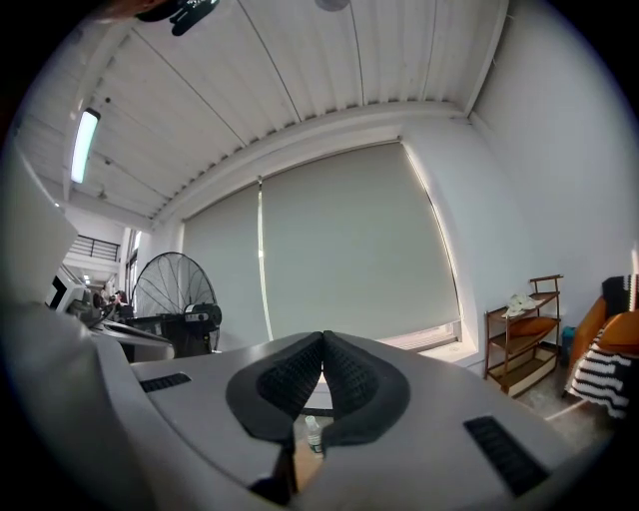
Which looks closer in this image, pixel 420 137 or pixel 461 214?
pixel 461 214

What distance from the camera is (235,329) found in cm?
157.6

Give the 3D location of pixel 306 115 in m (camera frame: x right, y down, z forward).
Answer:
(-0.200, -1.660, 1.421)

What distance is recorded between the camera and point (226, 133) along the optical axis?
1375mm

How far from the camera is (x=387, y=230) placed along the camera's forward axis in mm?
1372

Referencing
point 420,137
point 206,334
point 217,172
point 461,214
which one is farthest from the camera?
point 217,172

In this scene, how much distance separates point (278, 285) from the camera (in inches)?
59.81

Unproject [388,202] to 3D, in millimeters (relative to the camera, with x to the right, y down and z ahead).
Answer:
(668, -530, 1416)

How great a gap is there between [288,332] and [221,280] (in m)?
1.12

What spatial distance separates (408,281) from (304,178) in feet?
5.23

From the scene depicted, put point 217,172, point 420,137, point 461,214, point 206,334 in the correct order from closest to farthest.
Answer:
point 206,334
point 461,214
point 420,137
point 217,172

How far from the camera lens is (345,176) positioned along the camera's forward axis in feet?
5.15

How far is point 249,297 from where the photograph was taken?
5.217 ft

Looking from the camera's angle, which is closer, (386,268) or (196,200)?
(386,268)

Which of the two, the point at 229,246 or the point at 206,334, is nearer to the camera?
the point at 206,334

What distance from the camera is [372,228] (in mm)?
1407

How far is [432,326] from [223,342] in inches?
94.34

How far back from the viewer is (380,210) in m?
1.42

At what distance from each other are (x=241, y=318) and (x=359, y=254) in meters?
1.53

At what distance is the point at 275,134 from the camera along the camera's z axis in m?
1.57

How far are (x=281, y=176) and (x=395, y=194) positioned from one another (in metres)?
1.39

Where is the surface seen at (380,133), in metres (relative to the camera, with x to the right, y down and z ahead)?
(0.689, -1.440, 1.448)

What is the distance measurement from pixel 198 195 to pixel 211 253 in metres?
1.00
